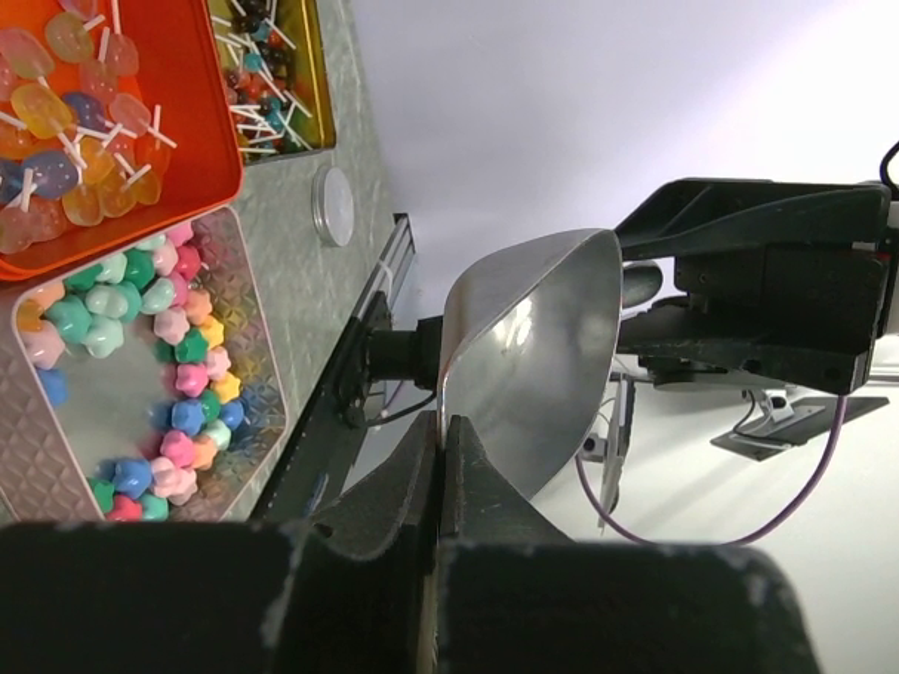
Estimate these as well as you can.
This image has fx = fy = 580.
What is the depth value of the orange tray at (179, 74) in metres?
0.336 metres.
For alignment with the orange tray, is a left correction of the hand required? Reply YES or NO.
YES.
